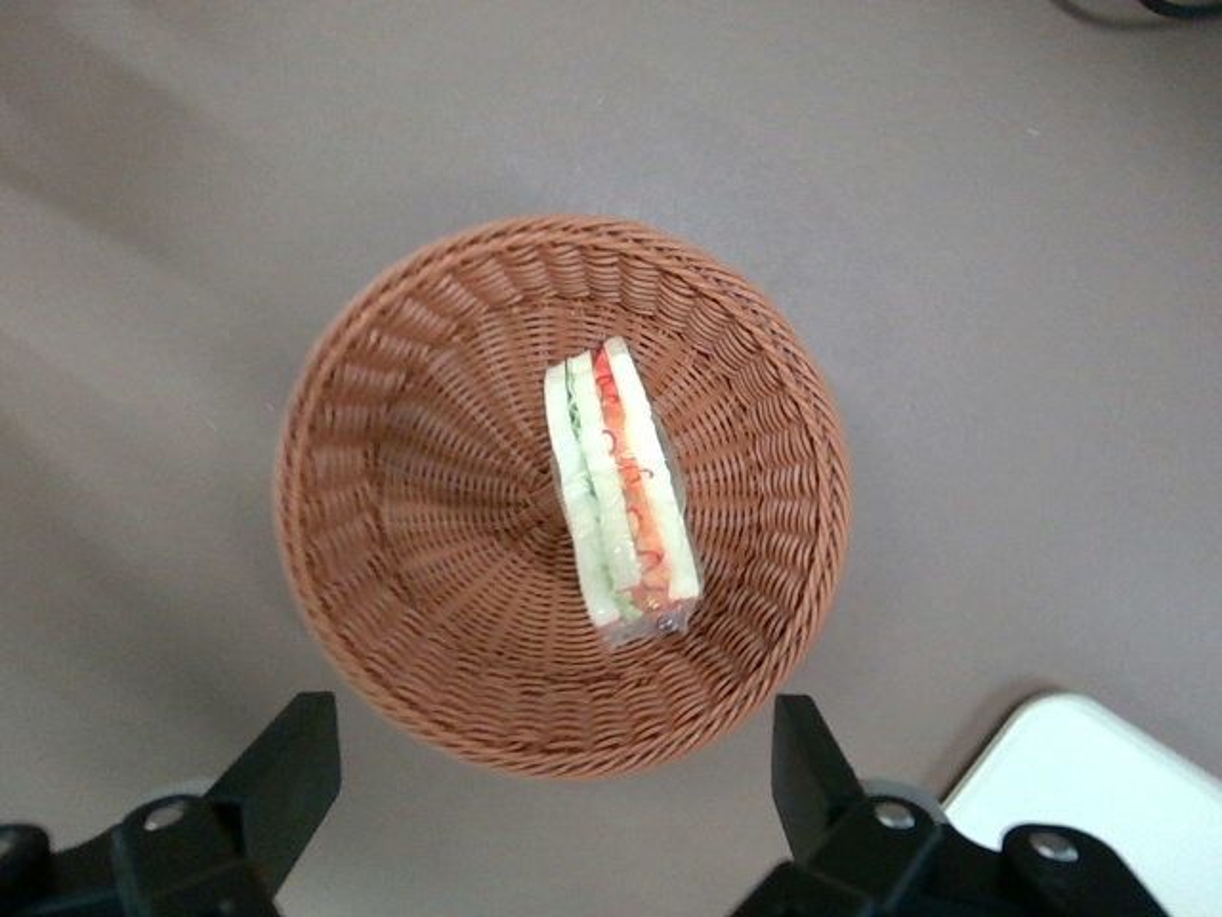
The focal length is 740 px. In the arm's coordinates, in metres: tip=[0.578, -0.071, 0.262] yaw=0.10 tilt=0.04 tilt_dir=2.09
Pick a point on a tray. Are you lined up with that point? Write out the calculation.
Tray: at (1100, 784)
Spot straight below the gripper: (592, 546)
Gap right in the picture ≈ 0.304 m
Gap up in the picture ≈ -0.178 m
Picture right, in the arm's axes = (cos(yaw), sin(yaw)) = (cos(0.10), sin(0.10)) = (0.995, 0.100)
Picture up, in the arm's axes = (-sin(yaw), cos(yaw)) = (-0.100, 0.995)
Move = gap right * picture right + gap up * picture up = 0.304 * (0.995, 0.100) + (-0.178) * (-0.100, 0.995) = (0.320, -0.147) m
Target = tip + move = (0.578, -0.071) + (0.320, -0.147) = (0.898, -0.218) m
Distance to move = sqrt(0.320^2 + (-0.147)^2) = 0.352 m
Lined up (within 0.02 m)? 0.352 >= 0.02, so no
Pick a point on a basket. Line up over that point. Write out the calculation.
Basket: at (380, 535)
Spot straight below the gripper: (592, 546)
Gap right in the picture ≈ -0.127 m
Gap up in the picture ≈ -0.018 m
Picture right, in the arm's axes = (cos(yaw), sin(yaw)) = (cos(0.10), sin(0.10)) = (0.995, 0.100)
Picture up, in the arm's axes = (-sin(yaw), cos(yaw)) = (-0.100, 0.995)
Move = gap right * picture right + gap up * picture up = -0.127 * (0.995, 0.100) + (-0.018) * (-0.100, 0.995) = (-0.125, -0.031) m
Target = tip + move = (0.578, -0.071) + (-0.125, -0.031) = (0.453, -0.102) m
Distance to move = sqrt((-0.125)^2 + (-0.031)^2) = 0.129 m
Lined up before moving (within 0.02 m)? 0.129 >= 0.02, so no
